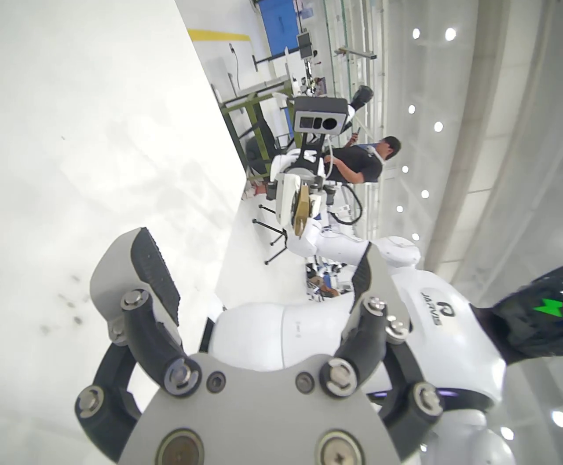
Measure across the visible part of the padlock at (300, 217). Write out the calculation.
Physical span ≈ 5.3 cm
Opposite edges: (297, 236), (306, 185)
Span in pixels = √((306 - 297)² + (236 - 185)²) = 52 px
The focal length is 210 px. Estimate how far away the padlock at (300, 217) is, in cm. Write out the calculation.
Depth = focal length × physical span / span in pixels = 210 × 5.3 / 52 = 21.4 cm
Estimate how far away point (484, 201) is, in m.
3.816
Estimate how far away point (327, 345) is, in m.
0.459
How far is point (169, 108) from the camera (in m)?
0.428
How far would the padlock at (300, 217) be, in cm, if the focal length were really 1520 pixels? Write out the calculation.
Depth = focal length × physical span / span in pixels = 1520 × 5.3 / 52 = 154.9 cm
